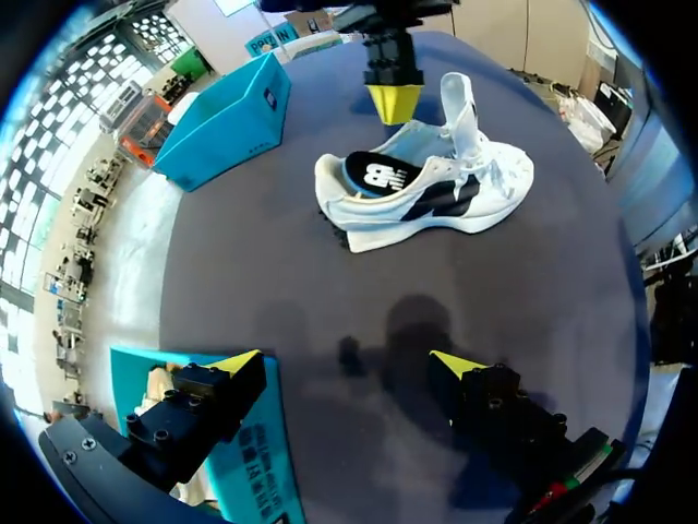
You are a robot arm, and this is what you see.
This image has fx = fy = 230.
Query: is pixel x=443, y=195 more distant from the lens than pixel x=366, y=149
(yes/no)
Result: No.
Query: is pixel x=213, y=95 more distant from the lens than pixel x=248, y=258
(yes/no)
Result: Yes.
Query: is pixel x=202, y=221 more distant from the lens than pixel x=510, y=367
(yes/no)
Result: Yes.
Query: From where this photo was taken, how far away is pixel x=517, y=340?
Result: 8.1 in.
